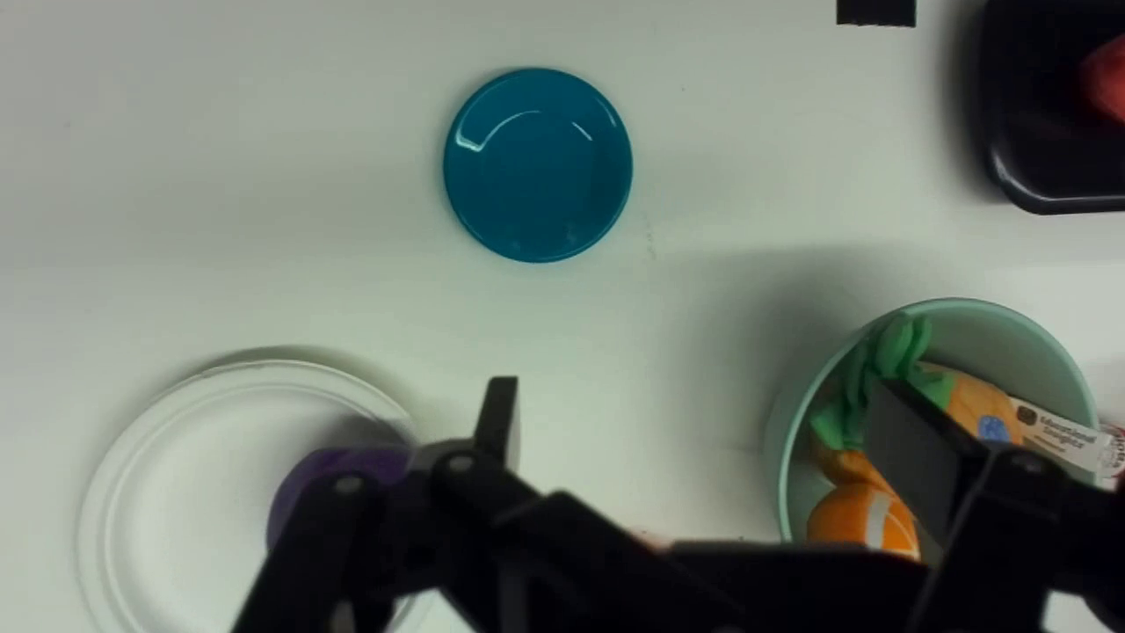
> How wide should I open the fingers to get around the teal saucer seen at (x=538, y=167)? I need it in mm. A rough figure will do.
Just about 101 millimeters.
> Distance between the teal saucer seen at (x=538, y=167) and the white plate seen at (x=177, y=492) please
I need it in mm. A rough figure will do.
Best guess: 249 millimeters.
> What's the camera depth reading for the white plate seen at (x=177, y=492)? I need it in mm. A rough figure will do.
I'd say 328 millimeters.
